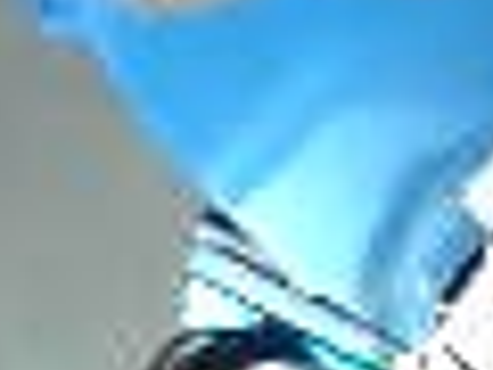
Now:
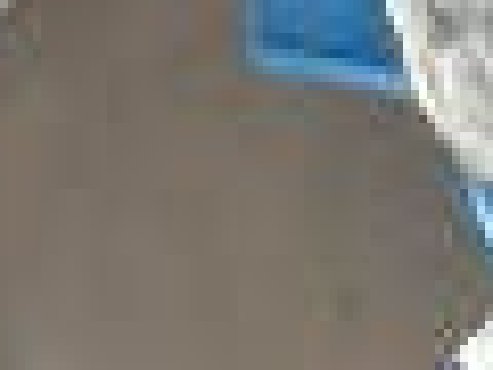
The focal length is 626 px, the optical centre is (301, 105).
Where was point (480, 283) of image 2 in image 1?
hidden
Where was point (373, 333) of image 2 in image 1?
hidden
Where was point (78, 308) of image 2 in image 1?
[29, 310]
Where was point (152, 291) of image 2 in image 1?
[81, 271]
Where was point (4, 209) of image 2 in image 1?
out of view
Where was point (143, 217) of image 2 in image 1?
[51, 206]
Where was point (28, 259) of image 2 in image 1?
out of view
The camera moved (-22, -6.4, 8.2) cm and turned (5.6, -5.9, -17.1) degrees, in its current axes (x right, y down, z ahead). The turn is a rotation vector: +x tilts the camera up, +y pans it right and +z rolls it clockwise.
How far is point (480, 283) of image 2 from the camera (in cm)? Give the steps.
In image 1: hidden, so can't triangulate
Depth by eye ≈ 127.0 cm
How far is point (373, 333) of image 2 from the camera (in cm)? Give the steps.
In image 1: hidden, so can't triangulate
Depth by eye ≈ 144.1 cm
